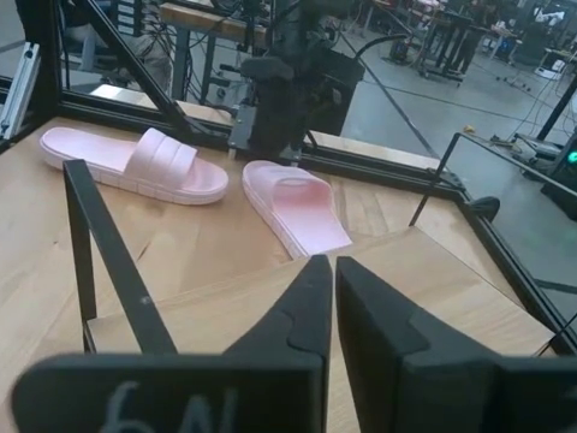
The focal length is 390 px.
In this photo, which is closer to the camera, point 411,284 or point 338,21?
point 411,284

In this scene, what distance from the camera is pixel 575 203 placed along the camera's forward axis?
2923mm

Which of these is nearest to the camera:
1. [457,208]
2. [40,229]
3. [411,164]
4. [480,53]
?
[40,229]

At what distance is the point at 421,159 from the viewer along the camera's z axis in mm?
820

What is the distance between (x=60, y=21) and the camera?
1.805ft

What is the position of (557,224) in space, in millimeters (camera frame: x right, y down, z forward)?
(1956, 56, 2793)

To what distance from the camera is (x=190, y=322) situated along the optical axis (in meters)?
0.302

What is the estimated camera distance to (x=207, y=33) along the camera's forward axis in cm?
164.3

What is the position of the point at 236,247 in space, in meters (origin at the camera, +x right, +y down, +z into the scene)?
(-0.061, 0.036, 0.456)

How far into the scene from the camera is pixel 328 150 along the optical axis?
0.701 metres

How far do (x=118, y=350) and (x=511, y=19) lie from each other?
16.871ft

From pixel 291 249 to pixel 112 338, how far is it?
240 millimetres

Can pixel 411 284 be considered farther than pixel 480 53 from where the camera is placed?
No

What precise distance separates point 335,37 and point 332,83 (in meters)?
0.055

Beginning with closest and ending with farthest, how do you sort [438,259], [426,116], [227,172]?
[438,259] < [227,172] < [426,116]

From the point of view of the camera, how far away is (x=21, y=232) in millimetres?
393

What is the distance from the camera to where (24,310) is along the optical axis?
0.324 meters

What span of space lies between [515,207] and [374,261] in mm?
2931

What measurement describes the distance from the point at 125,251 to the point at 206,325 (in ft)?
0.526

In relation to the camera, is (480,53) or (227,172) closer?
(227,172)

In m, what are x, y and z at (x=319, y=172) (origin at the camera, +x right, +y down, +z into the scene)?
(0.053, -0.076, 0.666)

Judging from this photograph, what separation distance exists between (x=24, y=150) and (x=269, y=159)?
346 millimetres

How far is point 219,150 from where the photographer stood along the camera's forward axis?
2.103ft
